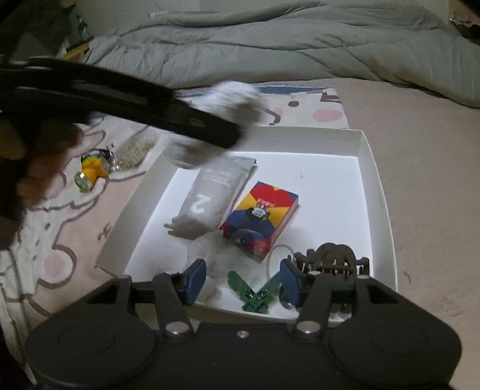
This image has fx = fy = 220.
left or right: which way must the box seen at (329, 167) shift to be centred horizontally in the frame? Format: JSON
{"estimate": "left"}
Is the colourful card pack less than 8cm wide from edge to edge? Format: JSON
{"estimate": true}
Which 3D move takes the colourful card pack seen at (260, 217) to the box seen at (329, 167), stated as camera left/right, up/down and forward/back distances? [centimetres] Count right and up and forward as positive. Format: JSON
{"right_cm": 11.0, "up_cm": 7.3, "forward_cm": 6.3}
